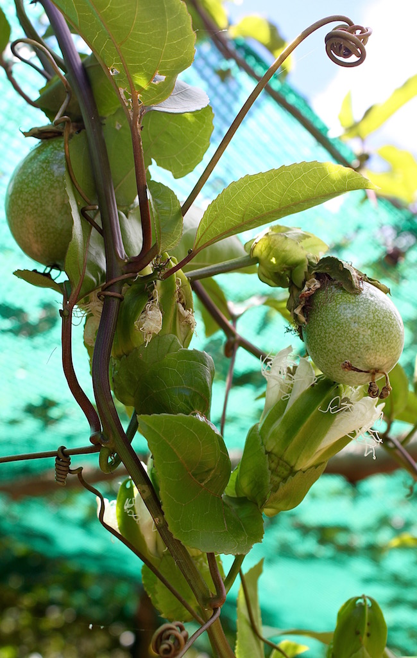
How far does the small unripe fruit @ [353, 332] lie from the point of view of this shot in meters? -> 0.357
For this image, determine the depth of the green flower bud @ [300, 434]. (in meters) -> 0.371
Give me the direct distance from the small unripe fruit @ [353, 332] to the green passion fruit @ [40, 204]. (in meters) -> 0.147
